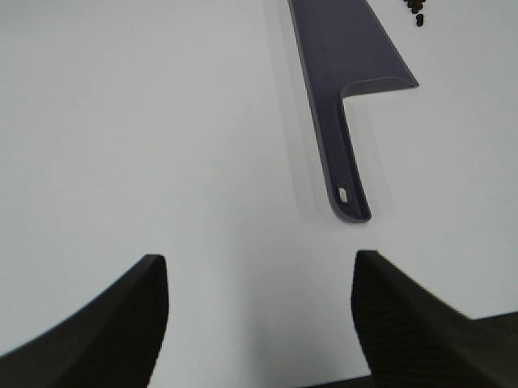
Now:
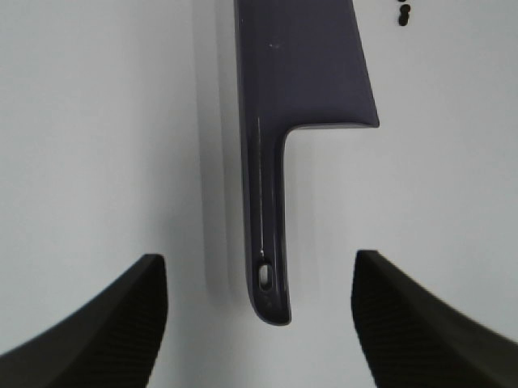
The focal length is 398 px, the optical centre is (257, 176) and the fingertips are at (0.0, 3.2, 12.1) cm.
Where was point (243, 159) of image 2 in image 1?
[312, 113]
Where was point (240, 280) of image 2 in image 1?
[324, 203]
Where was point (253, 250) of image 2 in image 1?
[332, 179]
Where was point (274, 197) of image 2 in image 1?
[343, 139]
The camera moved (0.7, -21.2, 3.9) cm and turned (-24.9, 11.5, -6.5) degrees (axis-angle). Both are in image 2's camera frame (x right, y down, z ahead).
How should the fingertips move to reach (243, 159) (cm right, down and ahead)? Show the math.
In image 1: (312, 113)
Lens distortion: small
With the camera's turn undone = (312, 113) rotated by (24.9, -11.5, 6.5) degrees = (252, -86)
Shift in y = -86 - 159 = -245 px
Pixels from centre = -86 - 176 = -262 px
Depth = (focal length * move down - pixels from centre * move ahead) / shift = (398 * (-21.2) - (-262) * 3.9) / (-245) = (-8437.6 - (-1021.8)) / (-245) = -7415.8 / (-245) = 30.3 cm
Right of the camera = (x - centre x) * depth / focal length = (243 - 257) * 30.3 / 398 = -1.1 cm
Down from the camera = (y - centre y) * depth / focal length = (159 - 176) * 30.3 / 398 = -1.3 cm
From the fingertips = (right, down, depth) - fingertips = (-1.1, -1.3, 30.3) - (0.0, 3.2, 12.1) = (-1.1, -4.5, 18.2) cm
Between the fingers? no
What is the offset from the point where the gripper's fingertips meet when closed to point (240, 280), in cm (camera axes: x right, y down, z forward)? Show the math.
In image 1: (324, 203)
Lens distortion: small
With the camera's turn undone = (324, 203) rotated by (24.9, -11.5, 6.5) degrees = (251, 27)
Shift in y = 27 - 280 = -253 px
Pixels from centre = 27 - 176 = -149 px
Depth = (focal length * move down - pixels from centre * move ahead) / shift = (398 * (-21.2) - (-149) * 3.9) / (-253) = (-8437.6 - (-581.1)) / (-253) = -7856.5 / (-253) = 31.1 cm
Right of the camera = (x - centre x) * depth / focal length = (240 - 257) * 31.1 / 398 = -1.3 cm
Down from the camera = (y - centre y) * depth / focal length = (280 - 176) * 31.1 / 398 = 8.1 cm
From the fingertips = (right, down, depth) - fingertips = (-1.3, 8.1, 31.1) - (0.0, 3.2, 12.1) = (-1.3, 4.9, 19.0) cm
Between the fingers? no
